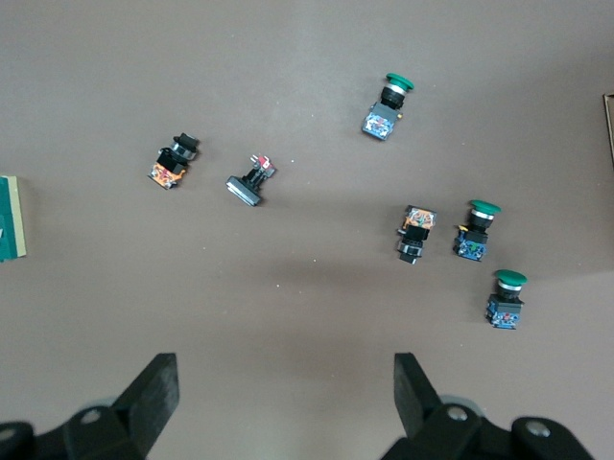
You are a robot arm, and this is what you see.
**Question:** Give me the range from the camera to pixel (519, 384).
(A) 102 centimeters (B) 57 centimeters (C) 333 centimeters (D) 185 centimeters
**Answer:** (B)

**Question:** Which of the two, pixel (499, 381) or pixel (465, 139), is further from the camera?
(A) pixel (499, 381) (B) pixel (465, 139)
**Answer:** (A)

**Question:** Find the depth of pixel (219, 229).
(A) 28 centimeters (B) 14 centimeters (C) 54 centimeters
**Answer:** (C)

